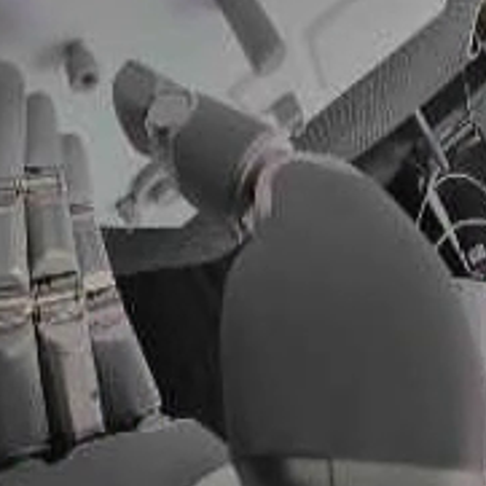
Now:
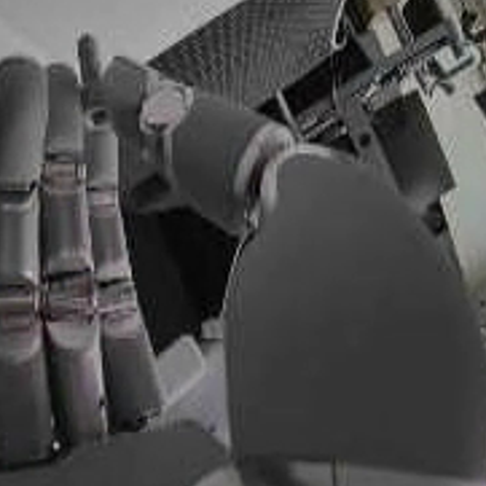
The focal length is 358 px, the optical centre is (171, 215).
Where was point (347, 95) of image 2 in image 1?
[480, 101]
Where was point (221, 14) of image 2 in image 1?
[401, 46]
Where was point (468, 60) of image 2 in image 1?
out of view
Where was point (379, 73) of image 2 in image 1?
out of view
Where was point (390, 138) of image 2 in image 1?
out of view
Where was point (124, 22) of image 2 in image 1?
[358, 57]
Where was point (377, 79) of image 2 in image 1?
out of view
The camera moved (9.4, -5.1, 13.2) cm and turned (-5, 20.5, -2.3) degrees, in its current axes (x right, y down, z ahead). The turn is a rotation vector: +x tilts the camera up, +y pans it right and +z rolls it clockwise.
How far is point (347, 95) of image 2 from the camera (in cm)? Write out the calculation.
Match in image 1: (480, 101)
Lens distortion: too large to triangulate
Estimated depth: about 99.3 cm
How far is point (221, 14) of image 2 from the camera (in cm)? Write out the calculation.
Match in image 1: (401, 46)
Lens distortion: too large to triangulate
Estimated depth: about 26.0 cm
